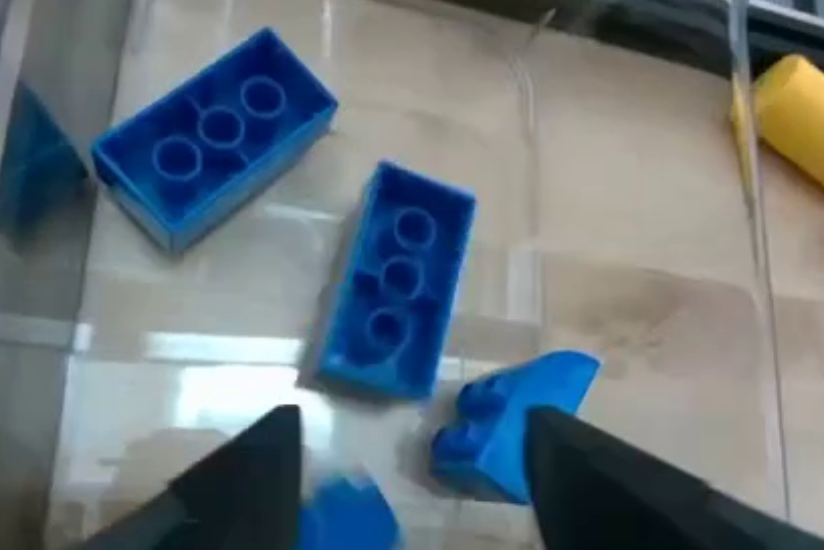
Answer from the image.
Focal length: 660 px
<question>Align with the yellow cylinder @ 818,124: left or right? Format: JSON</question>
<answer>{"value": "right"}</answer>
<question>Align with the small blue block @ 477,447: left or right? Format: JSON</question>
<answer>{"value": "right"}</answer>
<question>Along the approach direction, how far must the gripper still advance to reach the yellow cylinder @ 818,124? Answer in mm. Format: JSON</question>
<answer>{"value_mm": 169}</answer>
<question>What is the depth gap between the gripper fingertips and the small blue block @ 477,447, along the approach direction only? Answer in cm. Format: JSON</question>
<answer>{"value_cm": 5.8}</answer>
